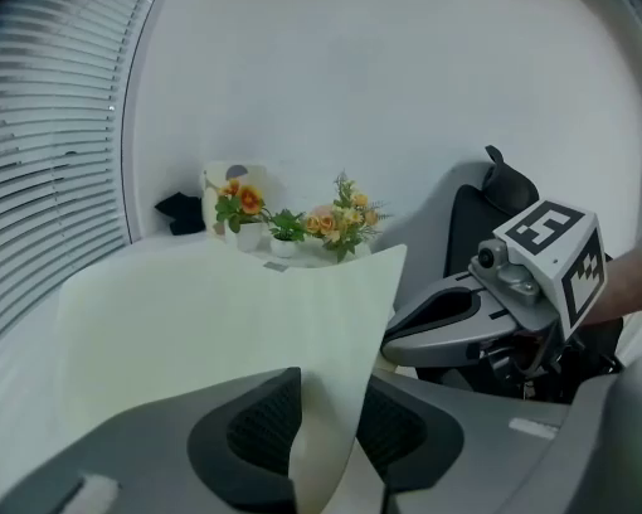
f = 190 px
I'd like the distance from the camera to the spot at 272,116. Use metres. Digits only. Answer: 0.503
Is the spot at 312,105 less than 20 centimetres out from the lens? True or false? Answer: False
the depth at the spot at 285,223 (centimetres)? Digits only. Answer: 39.1
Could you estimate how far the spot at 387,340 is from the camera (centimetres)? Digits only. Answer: 13.8
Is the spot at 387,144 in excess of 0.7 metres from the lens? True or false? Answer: False
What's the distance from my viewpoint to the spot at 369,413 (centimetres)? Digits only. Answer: 7.1
